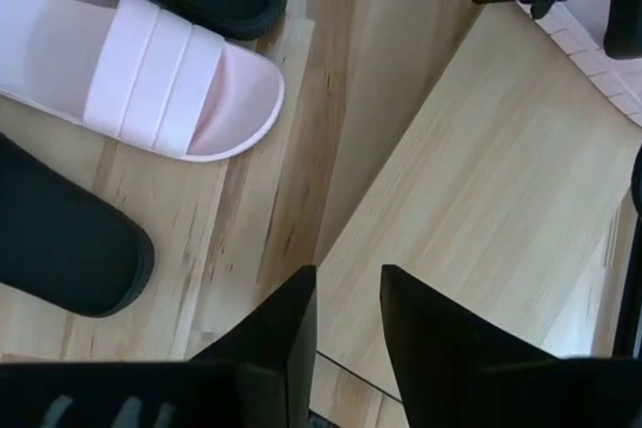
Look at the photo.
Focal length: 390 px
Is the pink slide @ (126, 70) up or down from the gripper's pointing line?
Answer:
Up
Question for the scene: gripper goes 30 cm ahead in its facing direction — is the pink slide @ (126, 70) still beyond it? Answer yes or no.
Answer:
No
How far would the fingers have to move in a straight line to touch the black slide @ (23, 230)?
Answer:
27.1 cm
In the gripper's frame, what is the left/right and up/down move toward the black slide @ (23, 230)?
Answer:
Left: 21.9 cm; down: 4.9 cm
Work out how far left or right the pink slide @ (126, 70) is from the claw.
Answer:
Left: 13.6 cm
